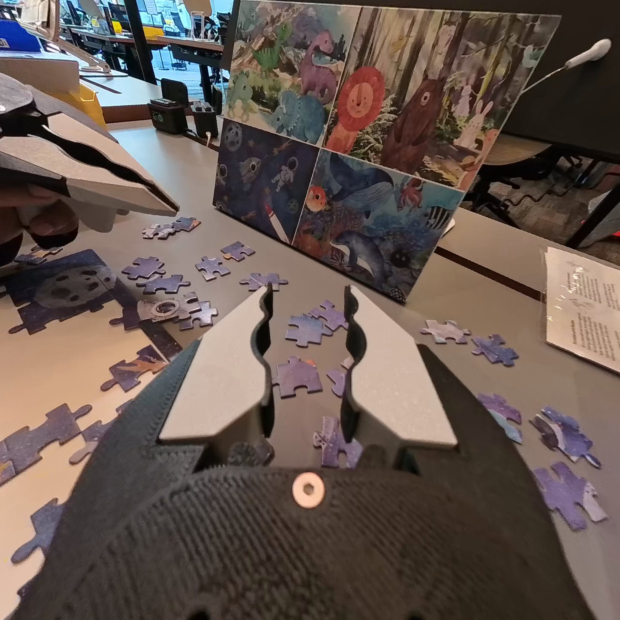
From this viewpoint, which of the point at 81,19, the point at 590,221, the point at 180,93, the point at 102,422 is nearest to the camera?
the point at 102,422

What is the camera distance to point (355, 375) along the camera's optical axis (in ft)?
0.26

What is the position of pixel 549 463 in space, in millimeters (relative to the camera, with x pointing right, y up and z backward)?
(161, -104, -175)

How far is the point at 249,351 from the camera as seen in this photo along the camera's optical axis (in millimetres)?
88

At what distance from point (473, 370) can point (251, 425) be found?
219 millimetres

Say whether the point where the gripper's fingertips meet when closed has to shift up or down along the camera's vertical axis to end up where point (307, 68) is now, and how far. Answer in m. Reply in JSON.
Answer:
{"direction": "up", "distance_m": 0.230}

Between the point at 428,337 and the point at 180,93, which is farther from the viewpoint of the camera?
the point at 180,93

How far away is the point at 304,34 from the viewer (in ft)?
0.84

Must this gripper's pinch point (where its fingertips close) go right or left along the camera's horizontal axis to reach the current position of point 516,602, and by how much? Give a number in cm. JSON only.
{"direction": "right", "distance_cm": 3.0}

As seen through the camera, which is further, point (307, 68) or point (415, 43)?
point (307, 68)

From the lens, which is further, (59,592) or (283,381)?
(283,381)

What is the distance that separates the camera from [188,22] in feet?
15.01

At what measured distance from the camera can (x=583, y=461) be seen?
0.18m

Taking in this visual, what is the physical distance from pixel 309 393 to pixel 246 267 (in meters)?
0.16

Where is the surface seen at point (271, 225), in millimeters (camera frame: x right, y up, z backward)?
(-50, 108, -333)

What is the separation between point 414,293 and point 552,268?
0.690 ft

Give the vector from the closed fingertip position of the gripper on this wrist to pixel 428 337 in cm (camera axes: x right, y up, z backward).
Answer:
(11.1, -4.1, -9.1)

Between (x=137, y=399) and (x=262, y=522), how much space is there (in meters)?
0.05

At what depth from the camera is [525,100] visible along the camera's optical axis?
208 mm

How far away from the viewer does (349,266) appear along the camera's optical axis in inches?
11.40

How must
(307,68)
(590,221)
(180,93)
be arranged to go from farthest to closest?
1. (590,221)
2. (180,93)
3. (307,68)

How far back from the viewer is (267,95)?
0.960 ft

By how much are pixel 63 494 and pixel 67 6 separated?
5.98 meters

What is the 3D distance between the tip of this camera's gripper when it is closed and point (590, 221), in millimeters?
1919

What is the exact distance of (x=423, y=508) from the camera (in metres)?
0.05

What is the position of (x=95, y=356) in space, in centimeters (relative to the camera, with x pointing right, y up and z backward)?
(-16.6, -3.6, -20.1)

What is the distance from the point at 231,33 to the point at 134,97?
614 millimetres
